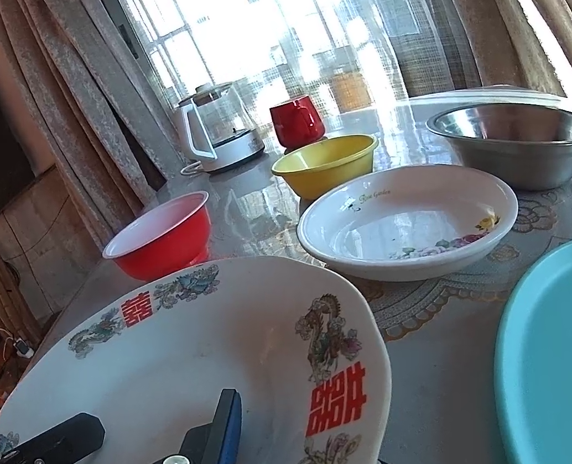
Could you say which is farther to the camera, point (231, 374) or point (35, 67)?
point (35, 67)

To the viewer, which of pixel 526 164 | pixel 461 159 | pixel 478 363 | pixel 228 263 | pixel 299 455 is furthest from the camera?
pixel 461 159

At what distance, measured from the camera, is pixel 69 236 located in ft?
4.269

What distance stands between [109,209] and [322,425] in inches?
49.91

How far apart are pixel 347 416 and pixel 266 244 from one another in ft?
0.745

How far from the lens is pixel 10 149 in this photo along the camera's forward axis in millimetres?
1090

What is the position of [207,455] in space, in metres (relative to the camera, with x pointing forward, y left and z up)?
(0.072, 0.020, -0.057)

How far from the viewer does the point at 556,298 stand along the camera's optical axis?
0.130m

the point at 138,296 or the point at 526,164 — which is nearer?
the point at 138,296

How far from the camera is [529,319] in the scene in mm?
125

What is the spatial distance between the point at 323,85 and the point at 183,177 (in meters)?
0.579

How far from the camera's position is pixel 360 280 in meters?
0.208

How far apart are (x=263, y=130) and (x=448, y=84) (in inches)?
26.07

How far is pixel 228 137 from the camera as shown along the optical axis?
0.673 m

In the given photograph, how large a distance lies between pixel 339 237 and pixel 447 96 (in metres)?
0.678

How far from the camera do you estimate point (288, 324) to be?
0.137 metres

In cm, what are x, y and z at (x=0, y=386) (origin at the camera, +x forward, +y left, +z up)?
(113.7, 146.8, -69.1)

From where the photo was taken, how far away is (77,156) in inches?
40.93

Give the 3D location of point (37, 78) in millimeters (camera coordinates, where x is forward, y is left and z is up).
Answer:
(881, 844, 613)

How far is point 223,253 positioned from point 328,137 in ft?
1.307

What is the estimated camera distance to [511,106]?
28.8 cm

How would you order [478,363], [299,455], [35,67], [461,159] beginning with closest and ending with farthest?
1. [299,455]
2. [478,363]
3. [461,159]
4. [35,67]

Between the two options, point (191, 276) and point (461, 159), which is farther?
point (461, 159)
